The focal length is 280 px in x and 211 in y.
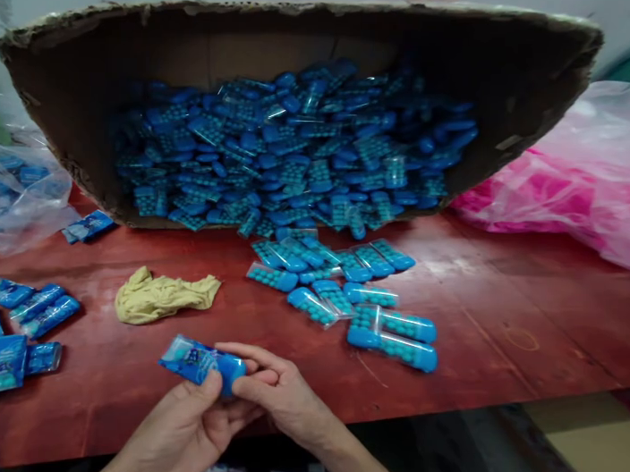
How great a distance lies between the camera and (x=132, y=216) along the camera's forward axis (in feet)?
1.366

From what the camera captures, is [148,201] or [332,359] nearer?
[332,359]

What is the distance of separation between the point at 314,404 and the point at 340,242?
1.005ft

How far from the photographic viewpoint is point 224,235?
1.518 feet

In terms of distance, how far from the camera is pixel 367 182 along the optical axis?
52.0 centimetres

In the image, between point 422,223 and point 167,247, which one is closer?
point 167,247

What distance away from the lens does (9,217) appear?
0.340 metres

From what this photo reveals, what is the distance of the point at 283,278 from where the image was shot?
41.4 cm

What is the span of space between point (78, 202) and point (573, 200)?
2.830ft

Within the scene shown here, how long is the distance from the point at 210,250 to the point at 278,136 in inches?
11.22

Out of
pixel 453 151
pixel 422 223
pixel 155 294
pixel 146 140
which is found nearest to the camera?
pixel 155 294

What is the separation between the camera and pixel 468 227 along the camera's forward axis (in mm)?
617

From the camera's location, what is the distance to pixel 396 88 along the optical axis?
0.521m

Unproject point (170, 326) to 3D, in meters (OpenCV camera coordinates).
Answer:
(-0.187, 0.161, 0.339)

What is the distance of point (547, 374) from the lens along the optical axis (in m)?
0.448

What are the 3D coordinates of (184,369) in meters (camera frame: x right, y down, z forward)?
(-0.116, 0.161, 0.238)

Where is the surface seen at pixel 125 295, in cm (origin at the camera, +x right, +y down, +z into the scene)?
(-25.3, 11.1, 33.1)

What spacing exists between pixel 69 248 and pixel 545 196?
0.782 metres

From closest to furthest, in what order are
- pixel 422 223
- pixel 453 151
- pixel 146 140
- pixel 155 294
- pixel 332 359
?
pixel 155 294 → pixel 332 359 → pixel 146 140 → pixel 453 151 → pixel 422 223

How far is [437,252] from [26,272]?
2.186 ft

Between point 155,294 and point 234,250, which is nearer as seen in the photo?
point 155,294

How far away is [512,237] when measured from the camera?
627 millimetres

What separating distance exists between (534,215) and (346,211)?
30.0 centimetres
